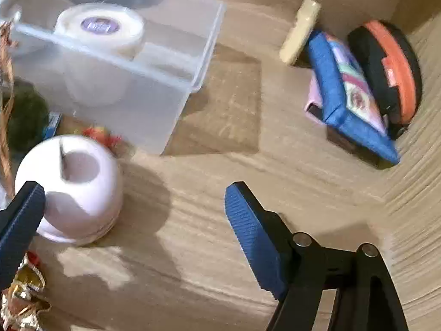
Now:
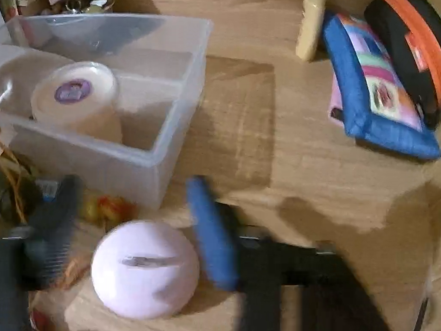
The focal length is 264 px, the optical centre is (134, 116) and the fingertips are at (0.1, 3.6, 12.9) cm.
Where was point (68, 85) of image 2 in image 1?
[95, 19]
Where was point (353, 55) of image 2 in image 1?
[335, 63]
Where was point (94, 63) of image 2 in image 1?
[123, 7]
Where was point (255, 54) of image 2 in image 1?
[244, 47]
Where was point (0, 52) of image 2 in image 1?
out of view
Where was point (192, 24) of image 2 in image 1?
[206, 2]
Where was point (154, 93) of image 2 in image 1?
[155, 57]
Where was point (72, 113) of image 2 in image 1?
[101, 42]
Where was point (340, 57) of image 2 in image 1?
[322, 63]
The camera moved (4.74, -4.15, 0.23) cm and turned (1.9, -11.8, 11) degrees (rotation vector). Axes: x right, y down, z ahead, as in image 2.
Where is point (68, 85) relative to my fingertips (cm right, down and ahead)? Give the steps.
Same point in image 1: (95, 19)
Lens distortion: small
With the camera's turn undone = (95, 19) rotated by (-1.9, 11.8, -11) degrees = (133, 34)
Disparity in x = 133 − 68 = 65 px
Pixels from centre = 133 − 134 = -1 px
Depth = (focal length × move right − pixels from centre × move ahead) ÷ disparity = (264 × 4.74 − (-1) × 0.23) ÷ 65 = (1251.36 − (-0.23)) ÷ 65 = 1251.59 ÷ 65 = 19.3 cm
Right of the camera = (x − centre x) × depth ÷ focal length = (68 − 134) × 19.3 ÷ 264 = -4.8 cm
Down from the camera = (y − centre y) × depth ÷ focal length = (85 − 116) × 19.3 ÷ 264 = -2.3 cm
From the fingertips = (right, down, depth) − fingertips = (-4.8, -2.3, 19.3) − (0.1, 3.6, 12.9) = (-4.9, -5.9, 6.4) cm
Would the fingertips close on that exact spot? no
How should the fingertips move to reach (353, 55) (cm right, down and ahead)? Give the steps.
Same point in image 1: (335, 63)
Lens distortion: significant, but it mostly cancels in the depth
With the camera's turn undone = (335, 63) rotated by (-1.9, 11.8, -11) degrees = (418, 12)
Disparity in x = 418 − 353 = 65 px
Pixels from centre = 418 − 134 = 284 px
Depth = (focal length × move right − pixels from centre × move ahead) ÷ disparity = (264 × 4.74 − 284 × 0.23) ÷ 65 = (1251.36 − 65.32) ÷ 65 = 1186.04 ÷ 65 = 18.2 cm
Right of the camera ≈ 20.9 cm
Down from the camera ≈ -5.8 cm
From the fingertips = (right, down, depth) − fingertips = (20.9, -5.8, 18.2) − (0.1, 3.6, 12.9) = (20.8, -9.4, 5.3) cm
Would the fingertips close on that exact spot? no
